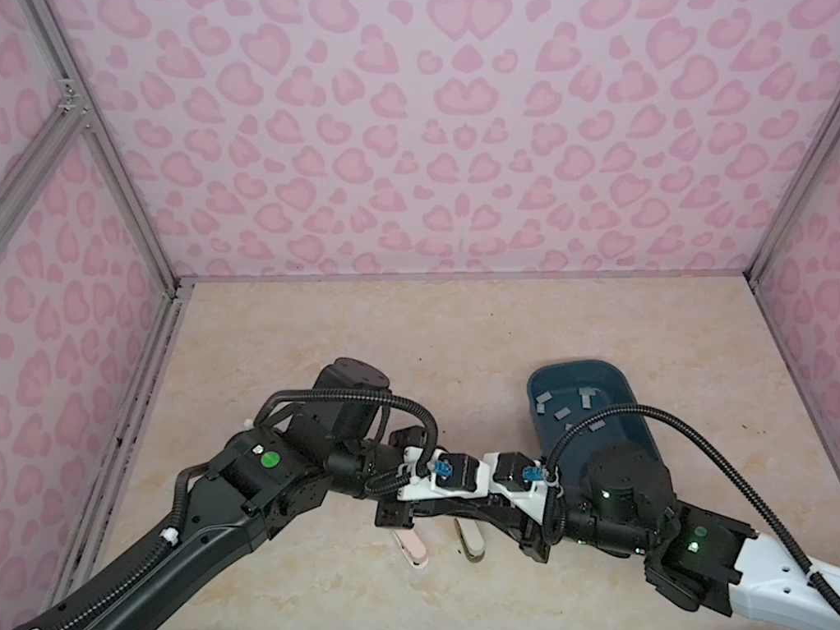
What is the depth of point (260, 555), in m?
0.89
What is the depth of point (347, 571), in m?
0.87
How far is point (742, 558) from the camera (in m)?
0.54
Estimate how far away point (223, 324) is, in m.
1.18
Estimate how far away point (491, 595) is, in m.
0.85
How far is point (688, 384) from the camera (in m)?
1.07
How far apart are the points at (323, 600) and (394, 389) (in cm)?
36.2
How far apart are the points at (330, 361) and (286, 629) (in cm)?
44.5
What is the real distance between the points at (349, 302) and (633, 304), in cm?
55.3
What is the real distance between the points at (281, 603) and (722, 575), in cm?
57.5
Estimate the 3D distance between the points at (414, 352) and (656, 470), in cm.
61.3
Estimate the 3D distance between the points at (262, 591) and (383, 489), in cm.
37.6
